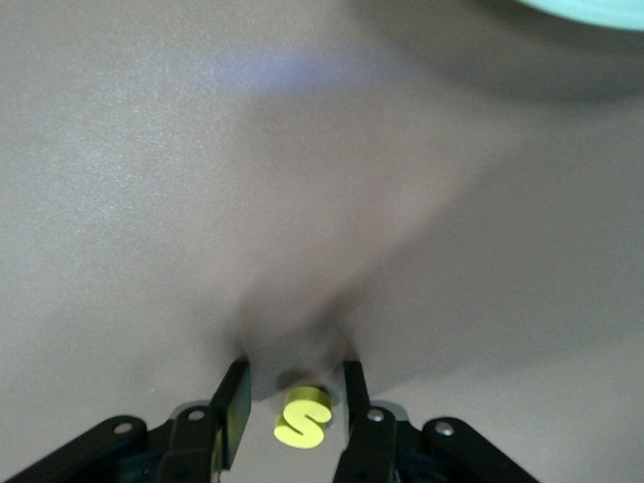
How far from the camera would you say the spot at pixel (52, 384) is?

Around 6.3 inches

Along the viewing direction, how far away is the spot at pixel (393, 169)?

Around 5.2 inches

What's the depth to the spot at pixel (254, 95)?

Around 4.9 inches

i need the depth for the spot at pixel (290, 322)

Around 5.9 inches

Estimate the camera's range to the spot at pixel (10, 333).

Around 6.0 inches

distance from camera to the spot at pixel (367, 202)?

Around 5.3 inches

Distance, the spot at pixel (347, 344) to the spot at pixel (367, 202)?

Around 2.3 inches

